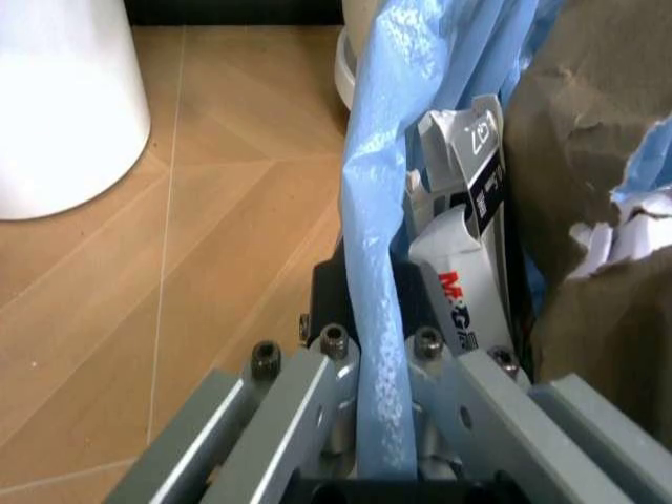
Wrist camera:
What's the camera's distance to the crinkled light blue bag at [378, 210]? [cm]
Approximately 9.1 cm
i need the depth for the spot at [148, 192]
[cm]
Approximately 62.5 cm
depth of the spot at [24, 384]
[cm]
Approximately 44.4 cm
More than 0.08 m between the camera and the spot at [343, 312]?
Yes
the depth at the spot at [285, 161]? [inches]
Approximately 27.9 in
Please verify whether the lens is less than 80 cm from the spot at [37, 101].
Yes
